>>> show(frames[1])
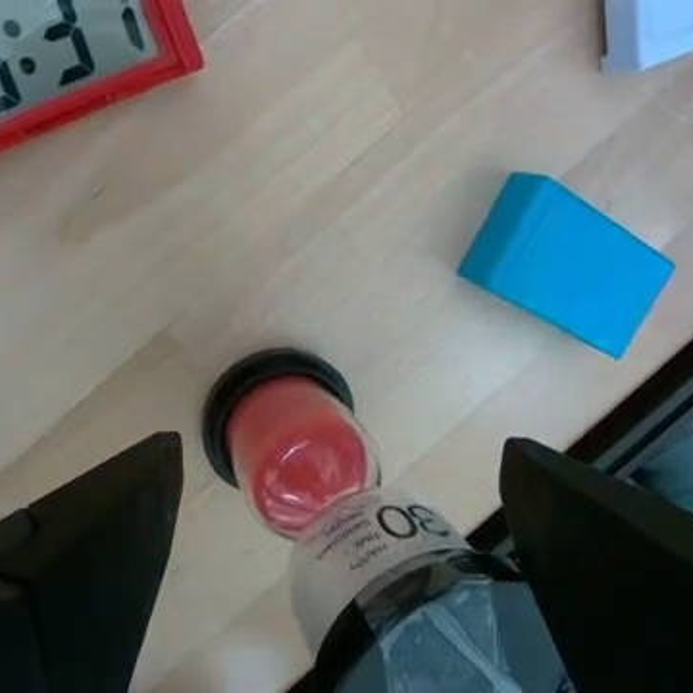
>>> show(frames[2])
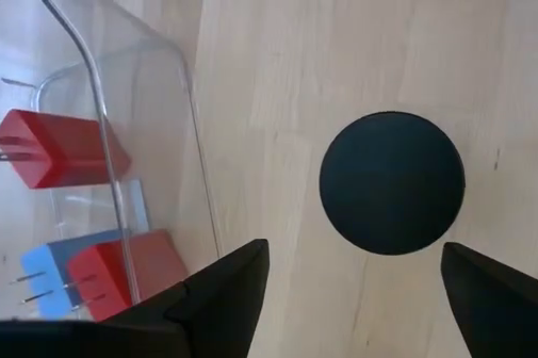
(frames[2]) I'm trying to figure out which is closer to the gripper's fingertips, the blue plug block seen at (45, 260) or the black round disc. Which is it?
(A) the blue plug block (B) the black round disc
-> B
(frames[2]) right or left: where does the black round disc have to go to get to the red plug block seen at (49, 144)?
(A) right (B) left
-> B
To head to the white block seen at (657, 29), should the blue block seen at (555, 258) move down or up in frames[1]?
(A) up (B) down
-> A
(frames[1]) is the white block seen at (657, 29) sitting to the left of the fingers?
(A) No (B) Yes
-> A
